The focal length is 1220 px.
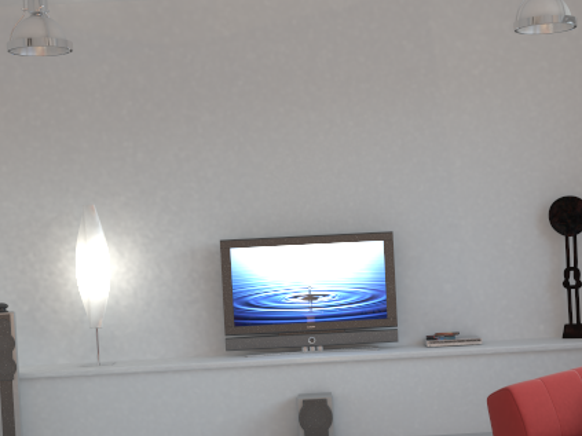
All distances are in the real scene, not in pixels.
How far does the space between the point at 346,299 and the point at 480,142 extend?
168 centimetres

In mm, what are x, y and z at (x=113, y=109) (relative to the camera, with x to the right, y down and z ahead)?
(-1404, -858, 9872)

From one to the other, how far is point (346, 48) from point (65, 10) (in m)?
2.24

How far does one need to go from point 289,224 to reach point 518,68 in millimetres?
2229

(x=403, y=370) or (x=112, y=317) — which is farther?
(x=112, y=317)

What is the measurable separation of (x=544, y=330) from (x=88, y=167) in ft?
12.7

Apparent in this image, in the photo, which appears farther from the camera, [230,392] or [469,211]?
[469,211]

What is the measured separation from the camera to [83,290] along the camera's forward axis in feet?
31.2

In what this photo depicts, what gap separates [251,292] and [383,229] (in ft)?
3.89

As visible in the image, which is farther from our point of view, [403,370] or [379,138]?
[379,138]

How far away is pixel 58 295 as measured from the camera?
984 cm

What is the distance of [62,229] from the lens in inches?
388

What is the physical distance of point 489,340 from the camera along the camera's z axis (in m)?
9.76

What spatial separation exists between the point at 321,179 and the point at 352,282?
0.89 meters

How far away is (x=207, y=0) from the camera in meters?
9.88

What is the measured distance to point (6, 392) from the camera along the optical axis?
8.91 m

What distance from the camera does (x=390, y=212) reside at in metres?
9.80

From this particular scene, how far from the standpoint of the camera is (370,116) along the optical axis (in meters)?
9.83

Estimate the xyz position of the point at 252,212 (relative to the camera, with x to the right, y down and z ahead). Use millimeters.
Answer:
(-305, -41, 9831)

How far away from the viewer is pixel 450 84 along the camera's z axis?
9.82 metres

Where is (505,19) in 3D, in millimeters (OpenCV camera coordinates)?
(1727, -1589, 9826)
